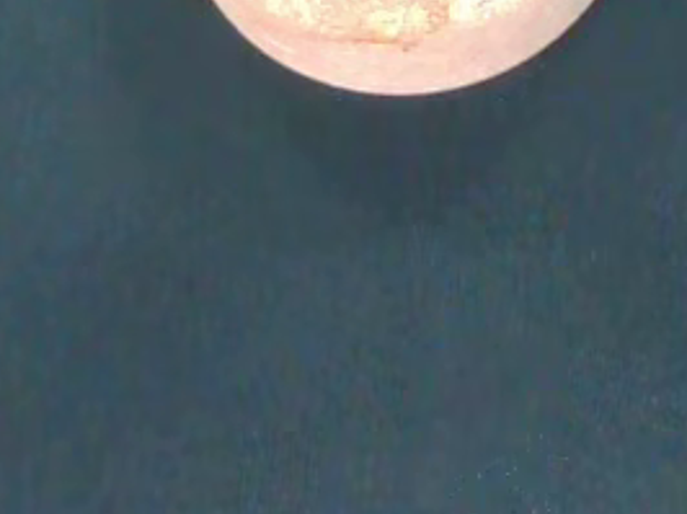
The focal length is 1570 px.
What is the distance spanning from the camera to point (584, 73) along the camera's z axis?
0.866ft

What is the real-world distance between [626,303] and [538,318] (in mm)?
14

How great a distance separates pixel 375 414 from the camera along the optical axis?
0.256 m

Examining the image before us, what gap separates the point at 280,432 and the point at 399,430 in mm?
19

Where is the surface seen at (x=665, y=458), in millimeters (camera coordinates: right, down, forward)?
(49, 31, 251)

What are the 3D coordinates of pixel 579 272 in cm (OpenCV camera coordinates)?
(3.8, 0.2, 25.8)

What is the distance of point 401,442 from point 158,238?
52 mm

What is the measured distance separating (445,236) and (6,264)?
74 mm

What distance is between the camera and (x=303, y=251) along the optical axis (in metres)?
0.262

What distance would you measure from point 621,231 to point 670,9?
0.039 metres

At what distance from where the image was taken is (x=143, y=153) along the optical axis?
0.267 metres

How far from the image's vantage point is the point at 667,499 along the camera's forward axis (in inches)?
9.85

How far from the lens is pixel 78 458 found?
25.8 centimetres

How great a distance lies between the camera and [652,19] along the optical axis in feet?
0.869

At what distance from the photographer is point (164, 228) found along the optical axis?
26.4 centimetres

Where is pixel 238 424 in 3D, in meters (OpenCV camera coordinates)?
(-0.017, 0.027, 0.257)

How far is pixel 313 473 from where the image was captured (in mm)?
255
